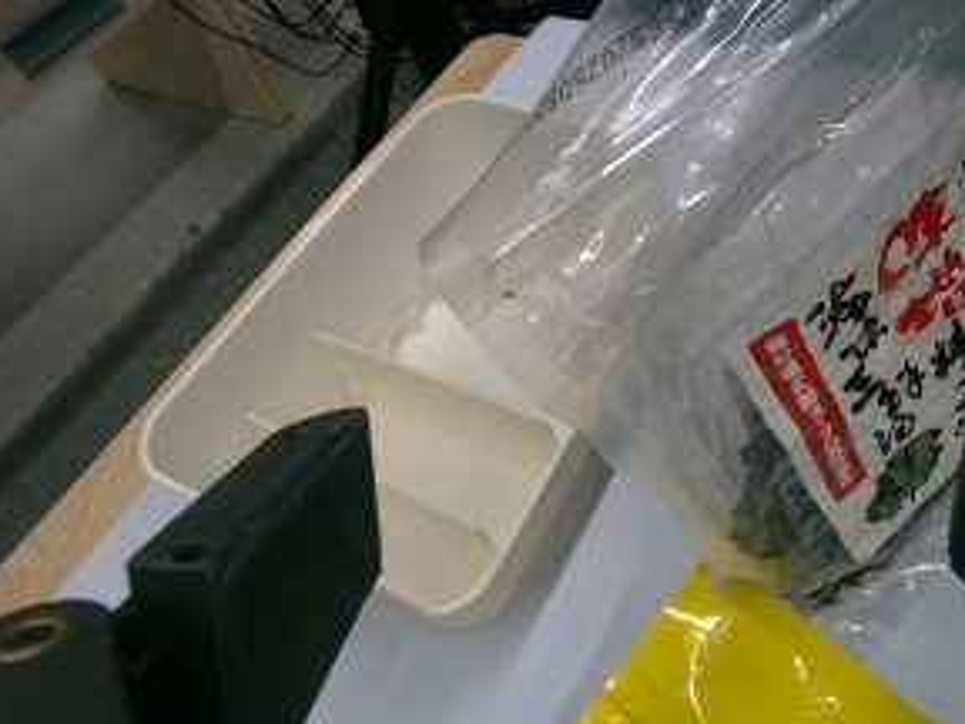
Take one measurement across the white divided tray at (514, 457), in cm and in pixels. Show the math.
Real size: about 17.3 cm
Edge pixels: (287, 251), (586, 495)
Apparent size = sqrt((586 - 287)^2 + (495 - 251)^2) = 386 px
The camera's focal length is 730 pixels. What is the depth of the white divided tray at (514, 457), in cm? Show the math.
Distance = focal length * real size / apparent size = 730 * 17.3 / 386 = 32.7 cm
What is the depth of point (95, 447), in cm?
117.0
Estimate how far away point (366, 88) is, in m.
1.35
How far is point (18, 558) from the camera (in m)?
0.39
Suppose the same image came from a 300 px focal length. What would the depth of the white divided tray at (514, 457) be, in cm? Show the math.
Distance = focal length * real size / apparent size = 300 * 17.3 / 386 = 13.4 cm
